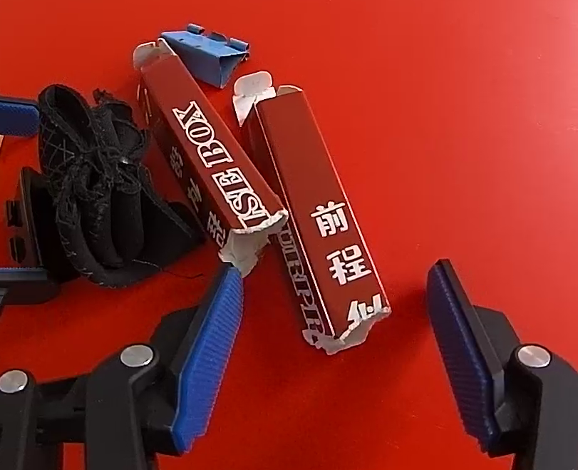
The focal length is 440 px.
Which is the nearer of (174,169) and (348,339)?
(348,339)

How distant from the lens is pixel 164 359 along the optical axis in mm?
84

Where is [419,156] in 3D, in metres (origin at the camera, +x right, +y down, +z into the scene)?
(0.044, -0.026, 0.141)

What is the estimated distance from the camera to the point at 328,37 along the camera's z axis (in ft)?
0.535

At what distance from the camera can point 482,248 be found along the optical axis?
0.128 m

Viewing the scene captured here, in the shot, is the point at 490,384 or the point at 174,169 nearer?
the point at 490,384

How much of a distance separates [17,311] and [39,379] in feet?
0.087

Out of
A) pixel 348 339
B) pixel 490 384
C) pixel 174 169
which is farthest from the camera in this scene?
pixel 174 169

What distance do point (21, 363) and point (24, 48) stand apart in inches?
6.16

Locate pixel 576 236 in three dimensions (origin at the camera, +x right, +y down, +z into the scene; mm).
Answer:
(95, 4, 124)

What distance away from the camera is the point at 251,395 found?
122 millimetres

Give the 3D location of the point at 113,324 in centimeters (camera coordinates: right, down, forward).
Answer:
(-5.6, 3.0, 13.2)

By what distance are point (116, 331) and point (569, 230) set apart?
15.1cm

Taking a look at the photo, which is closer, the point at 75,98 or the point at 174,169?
the point at 75,98

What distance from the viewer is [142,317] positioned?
0.132 metres

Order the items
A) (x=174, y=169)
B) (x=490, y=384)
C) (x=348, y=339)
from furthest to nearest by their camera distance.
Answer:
(x=174, y=169), (x=348, y=339), (x=490, y=384)

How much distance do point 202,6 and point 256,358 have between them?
0.494 feet

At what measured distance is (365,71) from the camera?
155 mm

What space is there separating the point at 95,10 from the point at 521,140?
0.206 meters

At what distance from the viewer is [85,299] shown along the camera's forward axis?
0.446ft

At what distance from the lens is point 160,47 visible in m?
0.153

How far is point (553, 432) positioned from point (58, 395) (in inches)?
3.59

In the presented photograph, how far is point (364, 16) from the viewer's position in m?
0.165
